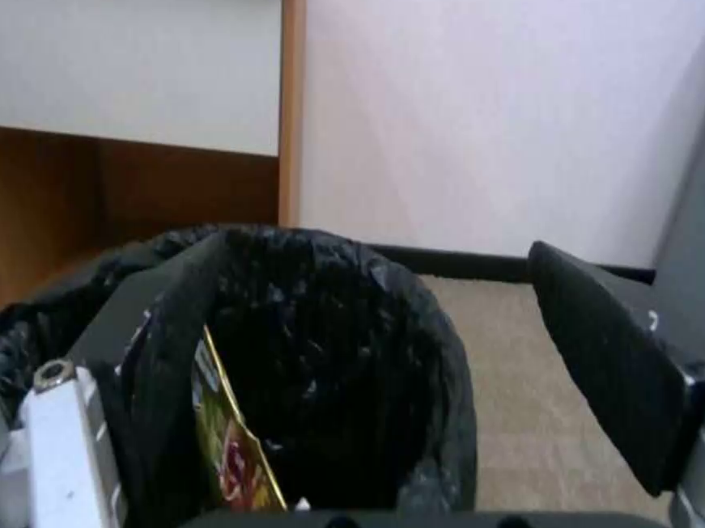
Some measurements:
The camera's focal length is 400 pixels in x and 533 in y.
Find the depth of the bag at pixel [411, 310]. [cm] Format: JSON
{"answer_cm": 27.4}
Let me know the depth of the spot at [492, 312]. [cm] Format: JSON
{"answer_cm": 81.5}
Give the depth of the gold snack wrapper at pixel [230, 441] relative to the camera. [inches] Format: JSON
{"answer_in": 11.7}
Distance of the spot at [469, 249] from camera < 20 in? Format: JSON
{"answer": false}
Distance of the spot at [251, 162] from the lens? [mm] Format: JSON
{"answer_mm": 743}
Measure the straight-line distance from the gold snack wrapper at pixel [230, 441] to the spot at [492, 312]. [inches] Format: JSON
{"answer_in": 25.3}
